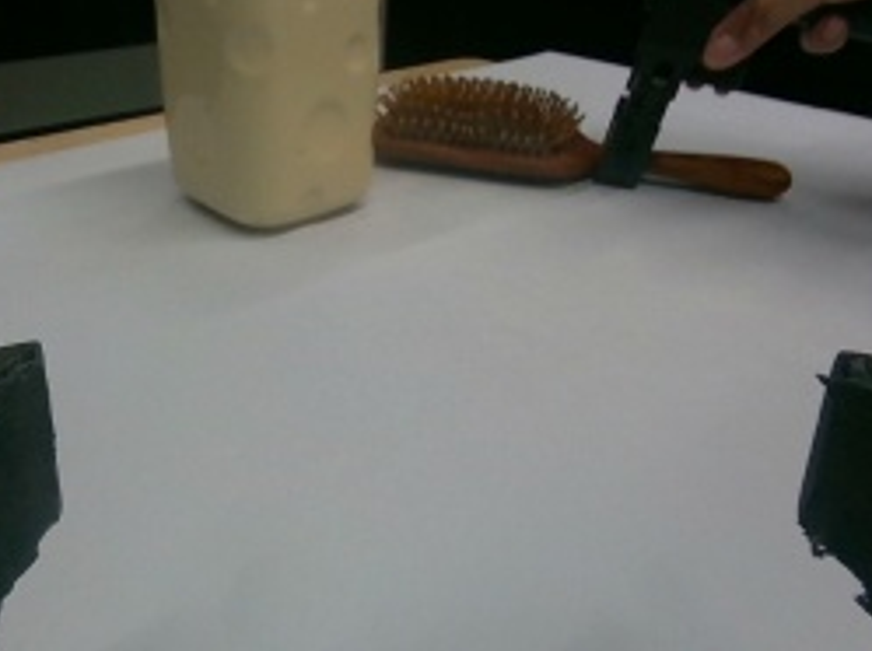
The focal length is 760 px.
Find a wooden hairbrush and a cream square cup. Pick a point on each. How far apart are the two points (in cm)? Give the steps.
Wooden hairbrush: at (485, 127), depth ~ 41.6 cm
Cream square cup: at (267, 15), depth ~ 30.3 cm
Gap in the image plane ~ 10.7 cm
Depth gap = 41.6 - 30.3 = 11.3 cm
Straight-line distance = sqrt(gap in the image plane**2 + depth gap**2) = sqrt(10.7**2 + 11.3**2) = 15.6 cm
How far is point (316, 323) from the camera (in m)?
0.29
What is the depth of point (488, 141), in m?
0.41
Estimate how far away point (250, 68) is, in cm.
31.3
